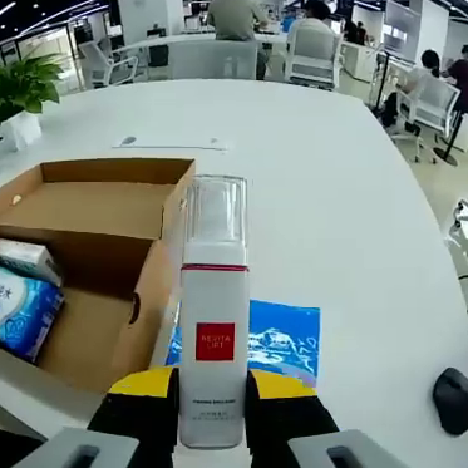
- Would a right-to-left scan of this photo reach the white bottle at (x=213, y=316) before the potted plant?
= yes
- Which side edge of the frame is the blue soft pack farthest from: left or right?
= right
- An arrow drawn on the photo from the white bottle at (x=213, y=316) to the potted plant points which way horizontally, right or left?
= left
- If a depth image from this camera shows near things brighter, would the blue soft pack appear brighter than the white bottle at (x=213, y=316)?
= no
